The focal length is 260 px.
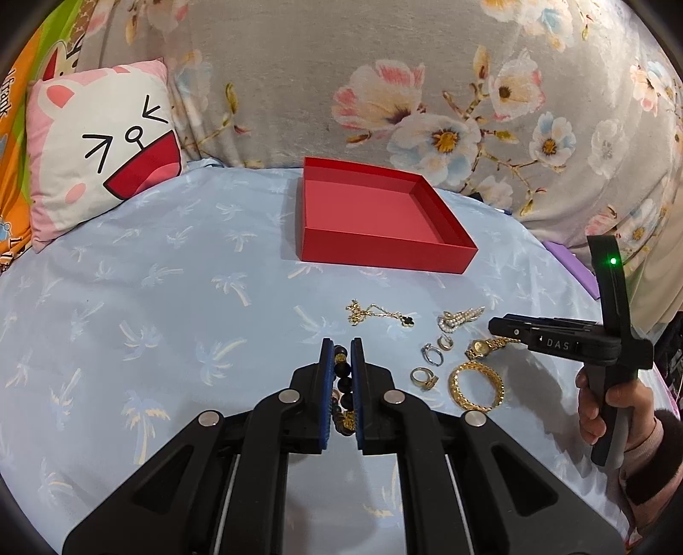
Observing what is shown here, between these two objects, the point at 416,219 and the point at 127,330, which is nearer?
the point at 127,330

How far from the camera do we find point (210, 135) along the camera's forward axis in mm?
481

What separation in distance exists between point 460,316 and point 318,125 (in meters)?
0.468

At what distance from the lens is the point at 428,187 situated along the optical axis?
0.470m

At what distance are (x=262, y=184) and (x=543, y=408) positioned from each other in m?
0.537

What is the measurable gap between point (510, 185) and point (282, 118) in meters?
0.599

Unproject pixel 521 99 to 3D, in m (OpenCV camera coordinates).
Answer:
(0.416, -0.410, 0.394)

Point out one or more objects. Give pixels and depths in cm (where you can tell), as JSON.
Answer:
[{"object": "empty red box", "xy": [376, 214], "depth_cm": 43.6}, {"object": "gold chain bracelet", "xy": [476, 384]}, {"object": "black clover", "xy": [378, 315], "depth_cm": 26.5}, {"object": "watch", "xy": [485, 347], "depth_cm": 24.4}, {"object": "cat cushion", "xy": [98, 145]}]

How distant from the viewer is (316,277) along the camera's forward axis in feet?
0.967

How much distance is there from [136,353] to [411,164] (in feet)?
2.041

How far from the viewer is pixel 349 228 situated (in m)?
0.386

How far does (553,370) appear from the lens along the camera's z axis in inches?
9.28

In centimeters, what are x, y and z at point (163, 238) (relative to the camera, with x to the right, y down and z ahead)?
(-23.9, -5.1, 29.0)

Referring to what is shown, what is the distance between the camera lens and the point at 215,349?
0.628 ft

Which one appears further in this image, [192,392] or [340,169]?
[340,169]

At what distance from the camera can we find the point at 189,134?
47.5 cm

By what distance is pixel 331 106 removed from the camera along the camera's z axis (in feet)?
1.511

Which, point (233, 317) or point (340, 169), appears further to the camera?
point (340, 169)
